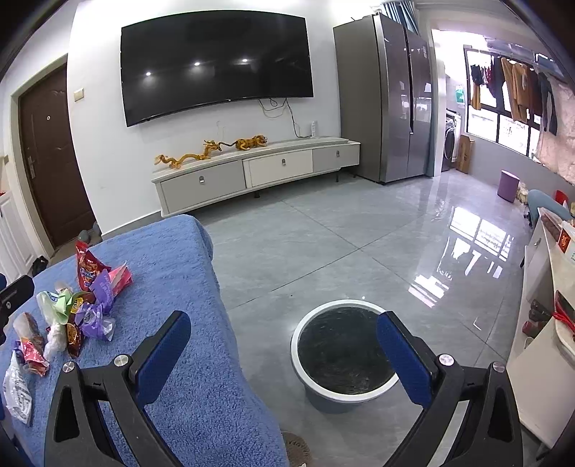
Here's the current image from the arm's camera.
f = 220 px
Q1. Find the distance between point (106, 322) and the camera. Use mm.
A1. approx. 205 mm

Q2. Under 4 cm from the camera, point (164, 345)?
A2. no

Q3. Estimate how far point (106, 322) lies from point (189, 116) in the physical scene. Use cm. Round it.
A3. approx. 163 cm

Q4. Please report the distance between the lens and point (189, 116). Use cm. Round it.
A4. approx. 132 cm

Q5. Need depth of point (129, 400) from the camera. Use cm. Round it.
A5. approx. 4 cm

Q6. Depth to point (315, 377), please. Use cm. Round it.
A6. approx. 51 cm

